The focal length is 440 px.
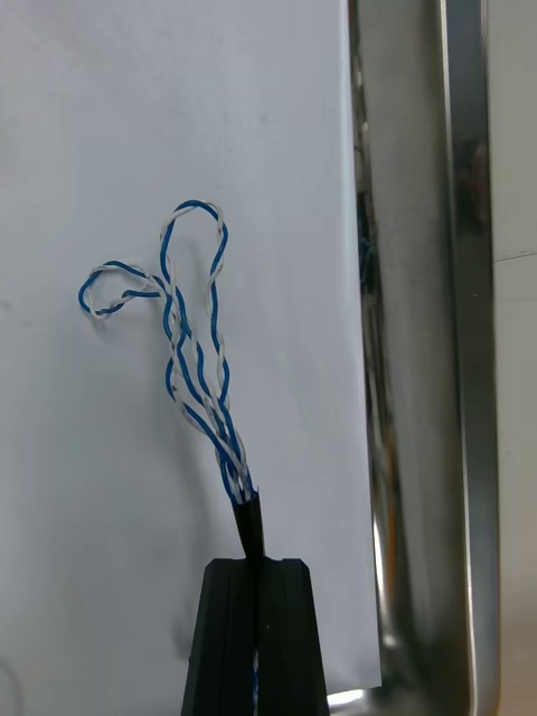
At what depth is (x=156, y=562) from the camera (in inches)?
5.46

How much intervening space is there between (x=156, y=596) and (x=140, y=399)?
67 millimetres

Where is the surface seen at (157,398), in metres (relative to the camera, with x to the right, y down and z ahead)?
(-0.029, 0.012, 0.127)

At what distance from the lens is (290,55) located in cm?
11.4

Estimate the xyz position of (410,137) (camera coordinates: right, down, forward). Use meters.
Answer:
(0.043, -0.063, 0.126)

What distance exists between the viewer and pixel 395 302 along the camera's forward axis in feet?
0.44

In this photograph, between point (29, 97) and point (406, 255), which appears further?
point (406, 255)

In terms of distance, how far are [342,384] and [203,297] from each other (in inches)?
2.03

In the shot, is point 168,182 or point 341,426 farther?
point 341,426

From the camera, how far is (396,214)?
0.13 metres

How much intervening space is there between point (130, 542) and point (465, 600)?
0.364 feet

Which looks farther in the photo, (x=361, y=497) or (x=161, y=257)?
(x=361, y=497)

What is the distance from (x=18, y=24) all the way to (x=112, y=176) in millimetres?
37

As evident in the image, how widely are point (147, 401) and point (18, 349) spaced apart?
1.43 inches

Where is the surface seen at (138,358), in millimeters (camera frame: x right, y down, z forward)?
(-34, 0, 124)

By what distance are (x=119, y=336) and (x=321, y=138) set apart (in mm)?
78

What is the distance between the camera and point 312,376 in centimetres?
13.7

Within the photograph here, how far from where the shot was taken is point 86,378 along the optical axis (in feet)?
0.40

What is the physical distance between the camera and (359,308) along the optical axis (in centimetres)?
13.5

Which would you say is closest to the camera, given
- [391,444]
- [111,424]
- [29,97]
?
[29,97]

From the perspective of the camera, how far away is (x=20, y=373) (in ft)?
0.39

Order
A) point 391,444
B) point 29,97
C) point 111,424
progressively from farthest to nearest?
point 391,444
point 111,424
point 29,97

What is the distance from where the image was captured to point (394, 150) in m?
0.12
